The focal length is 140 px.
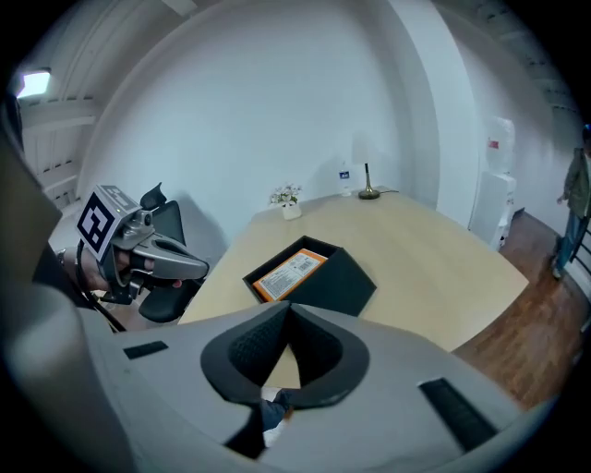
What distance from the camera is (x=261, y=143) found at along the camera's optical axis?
812 millimetres

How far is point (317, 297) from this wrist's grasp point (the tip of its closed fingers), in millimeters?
152

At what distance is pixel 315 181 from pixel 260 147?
43.6 cm

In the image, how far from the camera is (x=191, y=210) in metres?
1.063

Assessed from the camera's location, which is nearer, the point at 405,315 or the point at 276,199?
the point at 405,315

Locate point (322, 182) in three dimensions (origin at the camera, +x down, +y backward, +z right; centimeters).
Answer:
(-36.9, -92.2, 18.6)

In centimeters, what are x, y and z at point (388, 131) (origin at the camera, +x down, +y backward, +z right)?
(-70.8, -71.5, 62.7)

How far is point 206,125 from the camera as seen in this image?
0.736 meters

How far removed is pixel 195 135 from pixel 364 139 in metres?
1.135

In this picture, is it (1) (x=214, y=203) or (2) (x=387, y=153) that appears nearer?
(2) (x=387, y=153)

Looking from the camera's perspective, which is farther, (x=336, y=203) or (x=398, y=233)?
(x=336, y=203)

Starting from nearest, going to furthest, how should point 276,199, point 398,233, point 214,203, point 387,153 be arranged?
point 398,233 < point 276,199 < point 387,153 < point 214,203

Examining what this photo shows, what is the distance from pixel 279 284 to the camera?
269mm

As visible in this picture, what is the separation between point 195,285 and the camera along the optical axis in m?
0.757

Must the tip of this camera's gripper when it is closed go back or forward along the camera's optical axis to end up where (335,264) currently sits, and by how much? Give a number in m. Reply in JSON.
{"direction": "forward", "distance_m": 0.174}

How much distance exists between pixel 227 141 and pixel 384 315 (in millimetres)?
1184

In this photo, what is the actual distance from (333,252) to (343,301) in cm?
11.2

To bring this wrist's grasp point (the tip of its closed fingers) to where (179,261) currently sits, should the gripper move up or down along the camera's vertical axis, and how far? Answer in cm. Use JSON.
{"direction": "up", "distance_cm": 2.1}

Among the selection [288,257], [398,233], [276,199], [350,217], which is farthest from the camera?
[276,199]

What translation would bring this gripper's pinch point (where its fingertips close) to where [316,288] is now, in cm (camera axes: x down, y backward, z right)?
(4.4, -14.0, 4.4)

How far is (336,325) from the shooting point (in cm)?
7.0

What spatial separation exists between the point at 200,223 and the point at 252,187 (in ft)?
2.012

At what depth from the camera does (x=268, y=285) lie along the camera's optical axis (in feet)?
0.895

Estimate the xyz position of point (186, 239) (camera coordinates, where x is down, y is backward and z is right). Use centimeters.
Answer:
(4.1, -122.2, -111.7)

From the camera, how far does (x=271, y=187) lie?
955 millimetres

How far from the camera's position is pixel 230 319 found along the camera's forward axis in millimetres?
73

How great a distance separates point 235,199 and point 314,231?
742 mm
